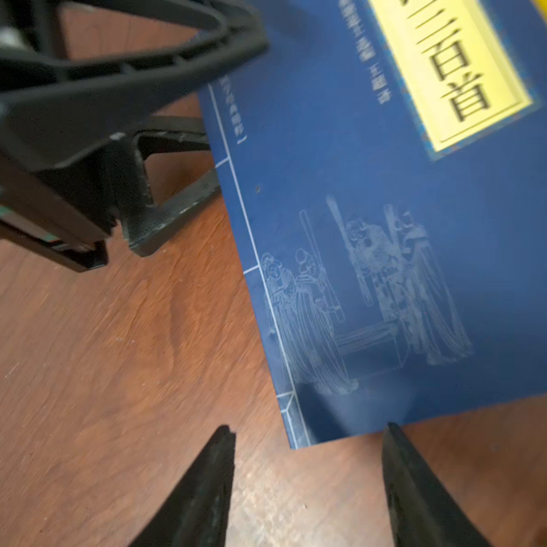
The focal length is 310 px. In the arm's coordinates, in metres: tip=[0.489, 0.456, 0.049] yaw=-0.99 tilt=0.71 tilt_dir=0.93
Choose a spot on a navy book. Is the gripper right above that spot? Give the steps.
Navy book: pixel (468, 263)
Where the gripper would land: (324, 436)
Offset right in the image ≈ 0.048 m
Offset up in the image ≈ 0.052 m
Image right, in the arm's axes = (cos(yaw), sin(yaw)) = (cos(-0.99), sin(-0.99)) = (0.549, -0.836)
Image up, in the arm's axes = (-sin(yaw), cos(yaw)) = (0.836, 0.549)
Move = offset right × image right + offset up × image up = 0.048 × (0.549, -0.836) + 0.052 × (0.836, 0.549) = (0.070, -0.012) m
Goal = tip + move = (0.489, 0.456) + (0.070, -0.012) = (0.559, 0.444) m
Length of the move = √(0.070² + (-0.012)²) = 0.071 m
Lined up (within 0.02 m)? 0.071 ≥ 0.02, so no
